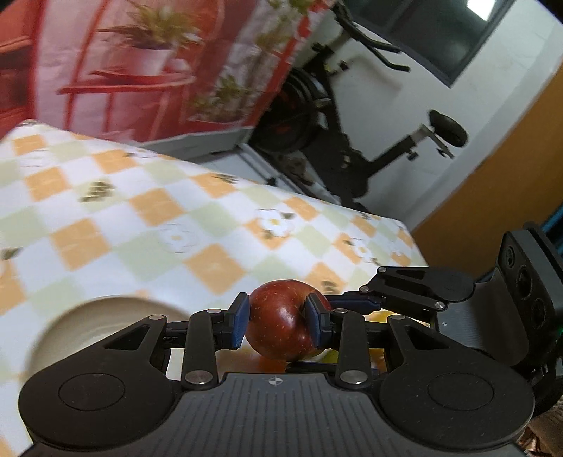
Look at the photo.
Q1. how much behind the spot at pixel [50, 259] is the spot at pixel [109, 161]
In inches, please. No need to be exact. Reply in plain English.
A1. Measured from the camera, the spot at pixel [109, 161] sits behind the spot at pixel [50, 259] by 5 in.

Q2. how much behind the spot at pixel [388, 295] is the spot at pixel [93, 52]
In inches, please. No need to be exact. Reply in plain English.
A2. Measured from the camera, the spot at pixel [93, 52] sits behind the spot at pixel [388, 295] by 8 in.

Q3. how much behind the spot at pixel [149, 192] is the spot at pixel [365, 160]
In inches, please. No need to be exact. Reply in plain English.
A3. Measured from the camera, the spot at pixel [365, 160] sits behind the spot at pixel [149, 192] by 33 in.

